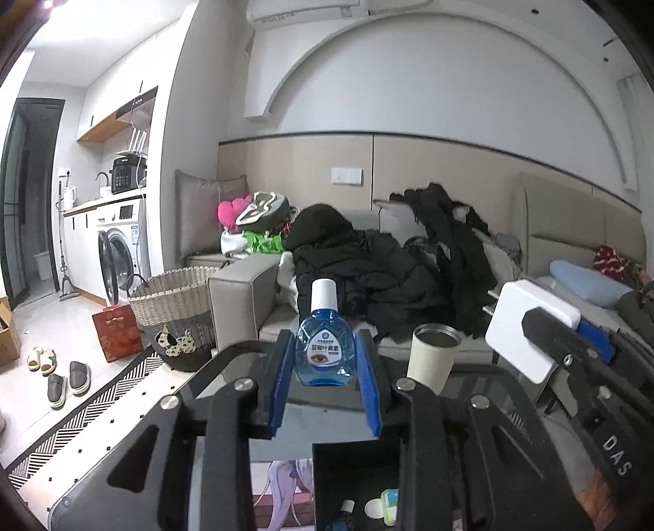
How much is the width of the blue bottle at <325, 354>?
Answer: 2.6 centimeters.
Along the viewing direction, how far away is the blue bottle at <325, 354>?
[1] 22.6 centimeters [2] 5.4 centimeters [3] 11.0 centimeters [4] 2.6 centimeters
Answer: 3
